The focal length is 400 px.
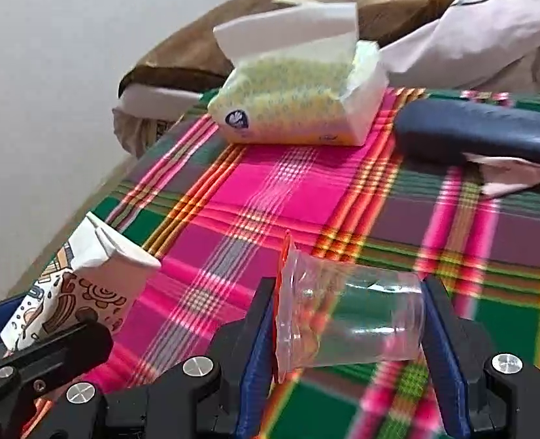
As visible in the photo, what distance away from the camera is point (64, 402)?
0.070m

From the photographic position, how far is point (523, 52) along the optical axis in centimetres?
39.0

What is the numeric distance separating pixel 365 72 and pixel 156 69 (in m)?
0.463

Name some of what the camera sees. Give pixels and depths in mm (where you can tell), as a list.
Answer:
- crushed clear plastic cup (348, 317)
- dark blue glasses case (493, 142)
- yellow tissue pack (300, 101): 297 mm

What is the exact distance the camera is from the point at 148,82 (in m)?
0.652

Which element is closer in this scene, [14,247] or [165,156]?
[165,156]

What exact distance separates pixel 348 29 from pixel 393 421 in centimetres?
24.9

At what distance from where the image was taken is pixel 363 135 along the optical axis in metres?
0.304

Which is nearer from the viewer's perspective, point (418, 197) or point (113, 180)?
point (418, 197)

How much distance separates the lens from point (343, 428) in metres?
0.170

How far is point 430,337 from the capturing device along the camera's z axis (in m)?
0.092

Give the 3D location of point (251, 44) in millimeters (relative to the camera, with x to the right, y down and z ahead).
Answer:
(-20, -145, 317)

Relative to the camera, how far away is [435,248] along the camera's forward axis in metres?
0.218

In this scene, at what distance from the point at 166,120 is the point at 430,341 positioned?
66.0 centimetres

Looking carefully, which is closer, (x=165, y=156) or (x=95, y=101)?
(x=165, y=156)

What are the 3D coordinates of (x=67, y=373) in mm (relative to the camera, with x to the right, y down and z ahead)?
(-76, 56, 127)

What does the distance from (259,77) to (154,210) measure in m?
0.145

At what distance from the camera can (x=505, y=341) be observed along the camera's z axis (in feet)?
0.542
